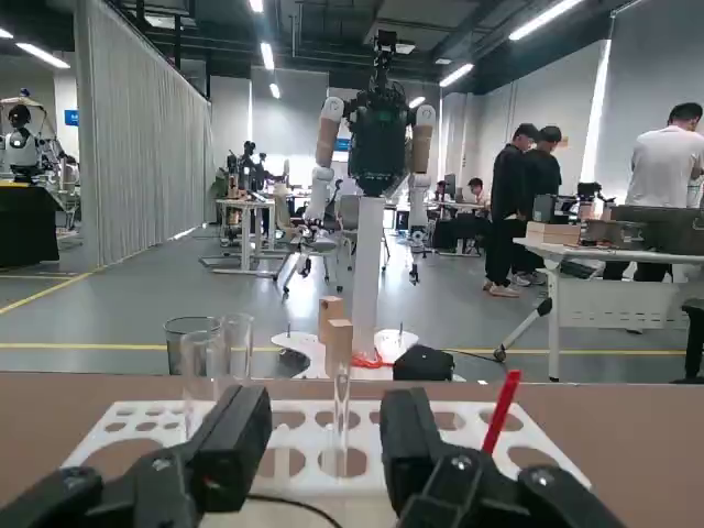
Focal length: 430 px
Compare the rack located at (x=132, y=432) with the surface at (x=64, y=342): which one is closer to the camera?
the rack located at (x=132, y=432)
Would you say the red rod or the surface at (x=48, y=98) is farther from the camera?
the surface at (x=48, y=98)
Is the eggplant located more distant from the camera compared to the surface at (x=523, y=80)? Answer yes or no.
I can't find the eggplant in this picture.
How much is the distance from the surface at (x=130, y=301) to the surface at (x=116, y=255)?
about 1.58 m
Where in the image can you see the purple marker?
I can't see the purple marker here.
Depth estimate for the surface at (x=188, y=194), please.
about 7.22 m
